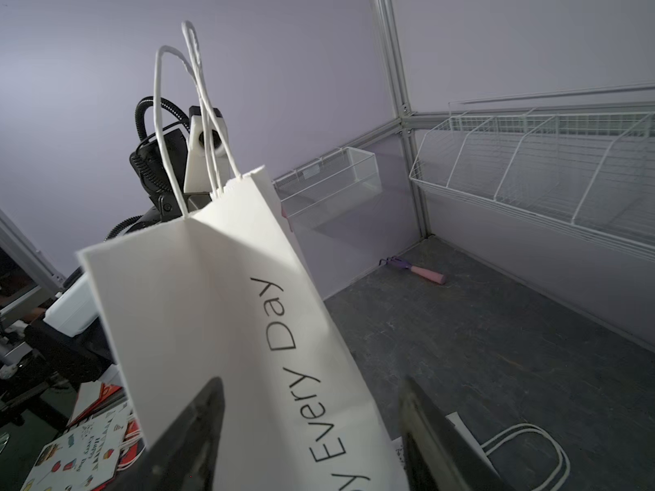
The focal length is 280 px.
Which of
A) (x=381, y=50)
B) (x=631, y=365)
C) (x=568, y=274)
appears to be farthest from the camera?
(x=381, y=50)

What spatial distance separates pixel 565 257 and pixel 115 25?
103.2cm

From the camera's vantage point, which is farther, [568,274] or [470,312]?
[470,312]

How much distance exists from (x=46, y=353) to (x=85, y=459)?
0.55 metres

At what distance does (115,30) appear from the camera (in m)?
0.53

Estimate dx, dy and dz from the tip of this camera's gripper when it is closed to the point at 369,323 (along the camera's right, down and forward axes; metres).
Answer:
(0.119, 0.150, 0.673)

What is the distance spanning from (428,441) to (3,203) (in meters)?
0.90

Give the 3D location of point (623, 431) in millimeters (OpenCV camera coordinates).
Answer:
(445, 264, 456)

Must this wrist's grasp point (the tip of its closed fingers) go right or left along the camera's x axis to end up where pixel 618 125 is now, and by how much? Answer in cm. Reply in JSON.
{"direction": "right", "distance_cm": 42.7}

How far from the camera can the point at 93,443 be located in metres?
0.72

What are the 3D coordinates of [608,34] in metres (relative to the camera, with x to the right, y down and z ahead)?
(0.380, -0.268, 0.396)

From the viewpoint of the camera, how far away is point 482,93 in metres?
0.60

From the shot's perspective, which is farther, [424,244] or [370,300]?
[424,244]

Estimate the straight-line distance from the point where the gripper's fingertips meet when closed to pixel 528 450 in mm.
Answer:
557

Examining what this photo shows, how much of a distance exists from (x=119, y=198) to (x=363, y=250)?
712 millimetres

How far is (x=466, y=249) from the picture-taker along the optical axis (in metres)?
0.87

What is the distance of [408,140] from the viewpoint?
85.5 cm

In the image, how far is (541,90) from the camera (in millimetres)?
500

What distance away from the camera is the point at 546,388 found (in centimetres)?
53.0

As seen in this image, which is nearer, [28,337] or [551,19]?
[28,337]

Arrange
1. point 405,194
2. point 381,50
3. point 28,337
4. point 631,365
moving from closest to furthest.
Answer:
1. point 28,337
2. point 631,365
3. point 381,50
4. point 405,194

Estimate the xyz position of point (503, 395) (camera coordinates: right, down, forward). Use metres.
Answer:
(0.324, 0.259, 0.541)

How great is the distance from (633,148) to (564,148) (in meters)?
0.09

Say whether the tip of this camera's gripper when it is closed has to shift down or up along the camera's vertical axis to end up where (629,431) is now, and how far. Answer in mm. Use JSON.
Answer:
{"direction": "down", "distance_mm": 213}

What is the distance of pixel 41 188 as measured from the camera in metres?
0.57

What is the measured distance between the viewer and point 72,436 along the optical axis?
2.505 ft

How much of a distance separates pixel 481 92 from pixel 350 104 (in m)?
0.32
